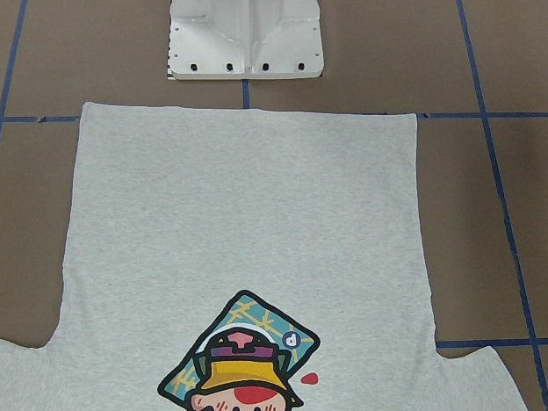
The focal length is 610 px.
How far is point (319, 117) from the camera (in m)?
1.006
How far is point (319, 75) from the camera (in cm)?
103.2
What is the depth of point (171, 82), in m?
1.020
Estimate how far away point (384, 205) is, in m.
0.935
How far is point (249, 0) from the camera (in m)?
0.951
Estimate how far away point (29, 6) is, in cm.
107.8
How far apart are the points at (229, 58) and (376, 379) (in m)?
0.594
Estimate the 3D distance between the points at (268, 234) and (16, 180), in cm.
39.5
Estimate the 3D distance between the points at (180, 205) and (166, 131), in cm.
14.3
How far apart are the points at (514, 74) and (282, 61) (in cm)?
40.9
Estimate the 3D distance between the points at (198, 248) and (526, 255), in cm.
49.4
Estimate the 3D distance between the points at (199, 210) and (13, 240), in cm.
27.3
